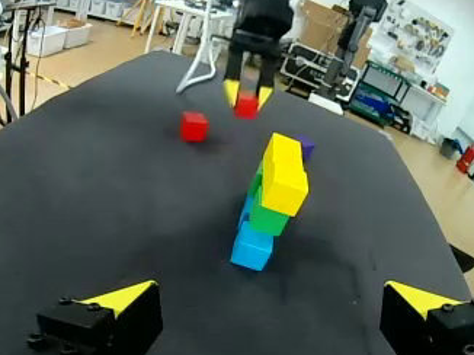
1. In the horizontal range covered by the green cube at pixel (268, 221) and the red cube at pixel (194, 124), is the green cube at pixel (268, 221) at the left or right end?
Right.
2. Consider two claims. First: the red cube at pixel (194, 124) is farther from the lens than the blue cube at pixel (252, 248). Second: the blue cube at pixel (252, 248) is farther from the lens than the red cube at pixel (194, 124). Which one is wrong, the first claim or the second claim?
The second claim.
3. Applying a synthetic depth-of-field filter focused right near the lens, which would lose less detail, the green cube at pixel (268, 221) or the red cube at pixel (194, 124)?
The green cube.
4. If a sideways scanning beam hits the green cube at pixel (268, 221) after the red cube at pixel (194, 124), is it travelling toward the right or left?
Right.
5. Working up from the photo's lower edge, would the blue cube at pixel (252, 248) be met later than the red cube at pixel (194, 124)?
No.
6. If you crop this photo from the bottom edge upward, is the blue cube at pixel (252, 248) the last of the two to be cut away, compared with the red cube at pixel (194, 124)?
No.
